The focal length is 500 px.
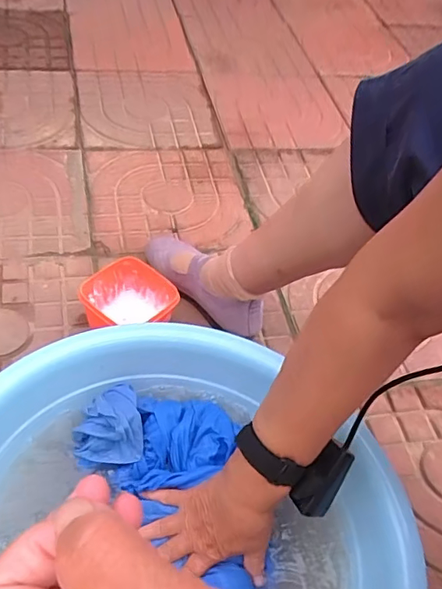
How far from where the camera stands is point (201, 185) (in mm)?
978

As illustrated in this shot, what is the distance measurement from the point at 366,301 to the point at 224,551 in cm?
27.3

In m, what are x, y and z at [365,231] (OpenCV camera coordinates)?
(0.131, -0.052, 0.496)

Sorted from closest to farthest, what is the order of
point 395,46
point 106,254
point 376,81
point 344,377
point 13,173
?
point 344,377 < point 376,81 < point 106,254 < point 13,173 < point 395,46

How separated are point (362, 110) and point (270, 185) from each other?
52.3cm

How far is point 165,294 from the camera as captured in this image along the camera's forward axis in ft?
2.320

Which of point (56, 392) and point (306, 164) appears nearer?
point (56, 392)

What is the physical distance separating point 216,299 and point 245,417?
196 millimetres

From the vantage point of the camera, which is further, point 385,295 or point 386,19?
point 386,19

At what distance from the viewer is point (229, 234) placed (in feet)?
2.967

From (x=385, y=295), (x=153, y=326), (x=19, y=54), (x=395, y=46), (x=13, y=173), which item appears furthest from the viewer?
(x=395, y=46)

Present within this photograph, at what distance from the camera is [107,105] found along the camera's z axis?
110.1 cm

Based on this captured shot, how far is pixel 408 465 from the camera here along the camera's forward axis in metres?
0.658

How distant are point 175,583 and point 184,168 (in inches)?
37.69

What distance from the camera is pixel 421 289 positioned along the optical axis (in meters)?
0.314

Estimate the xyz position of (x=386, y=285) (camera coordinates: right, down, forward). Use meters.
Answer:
(0.099, -0.002, 0.323)

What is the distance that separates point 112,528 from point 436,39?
5.276 ft

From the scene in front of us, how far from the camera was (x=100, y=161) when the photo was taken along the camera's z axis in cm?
99.6

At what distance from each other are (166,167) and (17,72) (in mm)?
448

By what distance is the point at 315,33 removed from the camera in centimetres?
142.7

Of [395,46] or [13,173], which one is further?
[395,46]

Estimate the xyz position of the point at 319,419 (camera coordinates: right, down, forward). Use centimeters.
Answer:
(7.5, 9.8, 38.1)

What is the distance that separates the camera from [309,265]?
0.600 metres
